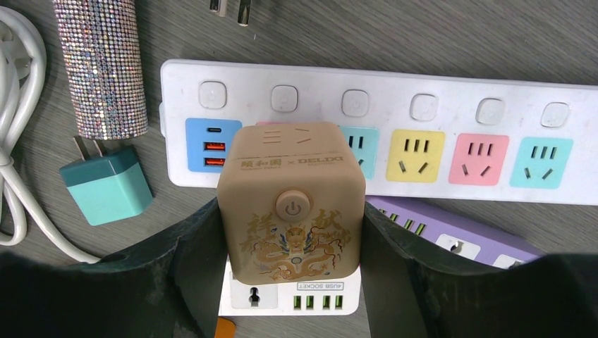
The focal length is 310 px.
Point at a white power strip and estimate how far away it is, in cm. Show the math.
Position in the image: (467, 139)
Edges: (377, 194), (382, 72)
Span in the image = sqrt((382 - 377)^2 + (194 - 72)^2) = 122 px
Real span ≈ 7.6 cm
Depth = focal length * real span / span in the image = 310 * 7.6 / 122 = 19.3 cm
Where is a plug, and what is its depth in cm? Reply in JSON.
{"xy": [104, 179], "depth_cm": 19.4}
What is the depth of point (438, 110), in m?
0.183
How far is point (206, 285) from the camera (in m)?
0.109
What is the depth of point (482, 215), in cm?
24.0
